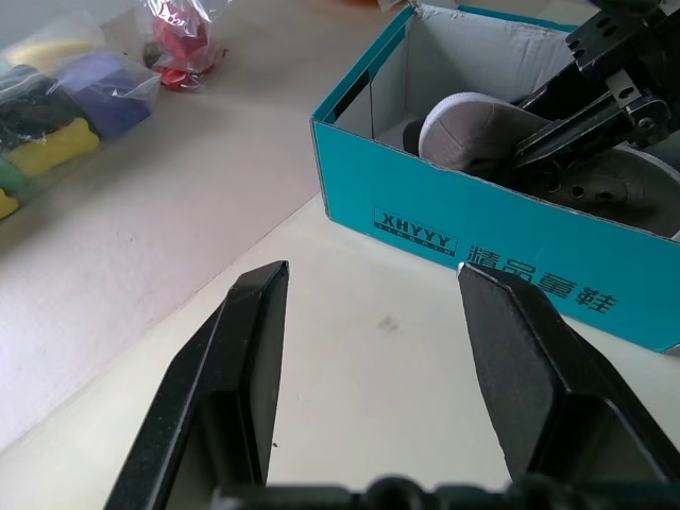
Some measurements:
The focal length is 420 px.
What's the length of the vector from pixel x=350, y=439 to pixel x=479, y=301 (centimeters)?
15.3 cm.

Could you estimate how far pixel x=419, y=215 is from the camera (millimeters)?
236 mm.

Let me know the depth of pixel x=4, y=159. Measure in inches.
12.8 in.

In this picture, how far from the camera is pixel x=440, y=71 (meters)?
0.301 m.

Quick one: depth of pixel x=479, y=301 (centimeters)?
9.1 cm.

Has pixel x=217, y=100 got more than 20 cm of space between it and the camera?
Yes.

